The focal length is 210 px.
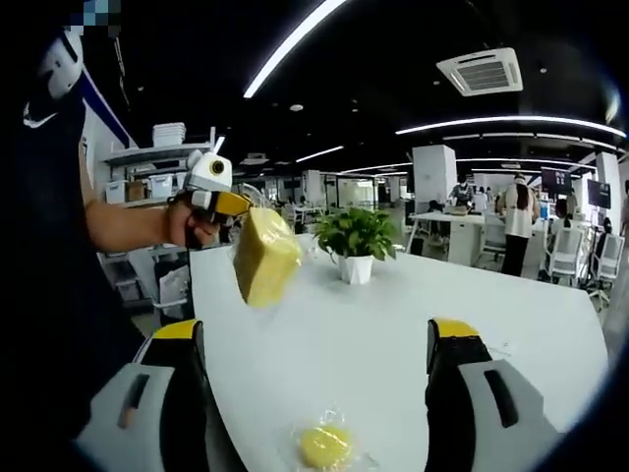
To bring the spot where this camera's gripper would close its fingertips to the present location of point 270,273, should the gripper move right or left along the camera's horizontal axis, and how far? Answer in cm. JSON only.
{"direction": "left", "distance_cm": 5.2}

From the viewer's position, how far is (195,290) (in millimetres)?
815

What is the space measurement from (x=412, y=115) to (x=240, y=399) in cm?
448.1

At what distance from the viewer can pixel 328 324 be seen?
57.4 cm

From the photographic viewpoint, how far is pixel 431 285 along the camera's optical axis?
0.749 m

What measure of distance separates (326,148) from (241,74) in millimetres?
3593

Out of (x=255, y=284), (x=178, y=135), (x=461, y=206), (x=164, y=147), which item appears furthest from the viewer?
(x=461, y=206)

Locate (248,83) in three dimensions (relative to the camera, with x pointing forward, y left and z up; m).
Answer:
(2.191, 0.927, 2.033)

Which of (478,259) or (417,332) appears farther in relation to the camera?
(478,259)

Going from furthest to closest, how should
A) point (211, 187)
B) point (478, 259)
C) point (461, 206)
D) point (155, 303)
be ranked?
point (461, 206) → point (478, 259) → point (155, 303) → point (211, 187)

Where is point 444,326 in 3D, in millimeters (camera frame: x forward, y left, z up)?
(86, -68, -51)

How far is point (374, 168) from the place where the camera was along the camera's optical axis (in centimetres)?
563.8

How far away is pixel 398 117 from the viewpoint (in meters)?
3.467

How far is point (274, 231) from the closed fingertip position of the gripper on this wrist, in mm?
96

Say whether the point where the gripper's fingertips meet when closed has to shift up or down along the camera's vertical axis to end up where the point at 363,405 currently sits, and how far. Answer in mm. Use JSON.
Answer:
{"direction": "down", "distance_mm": 273}

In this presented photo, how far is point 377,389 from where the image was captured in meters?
0.314

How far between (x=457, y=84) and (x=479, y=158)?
4721 mm

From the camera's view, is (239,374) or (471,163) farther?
(471,163)

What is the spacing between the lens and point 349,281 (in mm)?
858

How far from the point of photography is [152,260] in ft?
3.990

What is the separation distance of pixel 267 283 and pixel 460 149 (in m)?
7.112

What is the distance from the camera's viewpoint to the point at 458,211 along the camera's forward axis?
3.237 metres

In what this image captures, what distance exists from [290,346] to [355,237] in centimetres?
43.6

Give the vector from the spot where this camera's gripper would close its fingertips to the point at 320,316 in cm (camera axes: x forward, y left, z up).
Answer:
(50.1, -0.5, -21.7)

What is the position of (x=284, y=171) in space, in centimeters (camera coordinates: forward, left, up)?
(594.5, 93.3, 178.5)

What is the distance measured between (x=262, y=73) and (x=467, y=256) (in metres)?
3.683

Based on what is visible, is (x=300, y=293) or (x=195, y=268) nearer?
(x=300, y=293)
